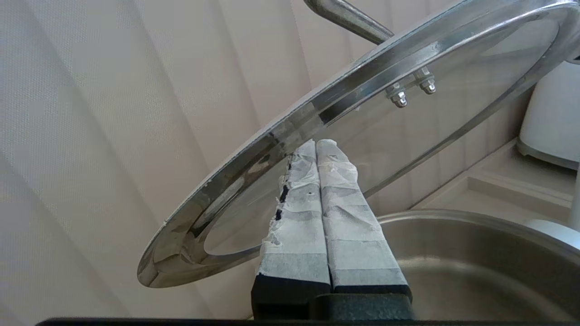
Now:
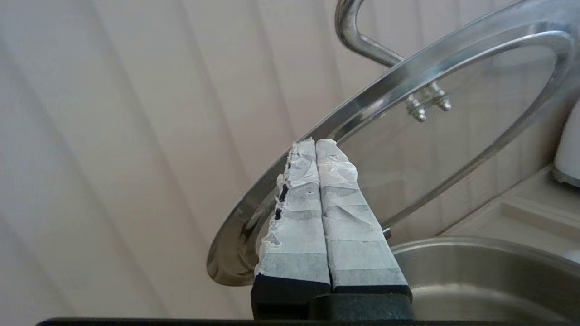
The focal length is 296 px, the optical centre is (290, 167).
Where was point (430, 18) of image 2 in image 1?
out of view
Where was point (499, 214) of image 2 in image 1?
[466, 188]
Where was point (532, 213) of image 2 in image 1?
[497, 185]
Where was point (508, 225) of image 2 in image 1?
[475, 199]
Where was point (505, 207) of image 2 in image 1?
[472, 181]
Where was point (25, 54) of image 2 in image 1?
out of view
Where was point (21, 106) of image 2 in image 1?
out of view
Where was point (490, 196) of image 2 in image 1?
[459, 171]
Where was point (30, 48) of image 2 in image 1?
out of view
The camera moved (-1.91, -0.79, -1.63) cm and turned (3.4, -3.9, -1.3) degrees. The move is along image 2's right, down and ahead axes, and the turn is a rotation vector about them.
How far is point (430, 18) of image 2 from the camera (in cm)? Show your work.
In image 1: out of view, so can't triangulate
Estimated depth: about 39.5 cm
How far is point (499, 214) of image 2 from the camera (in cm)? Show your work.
In image 1: (466, 188)
Lens distortion: small
Without the rotation = (466, 188) rotated by (-3.4, 3.9, 1.3) degrees = (495, 212)
Parallax in x = 495 - 499 = -4 px, too small to triangulate
Estimated depth: about 56.3 cm
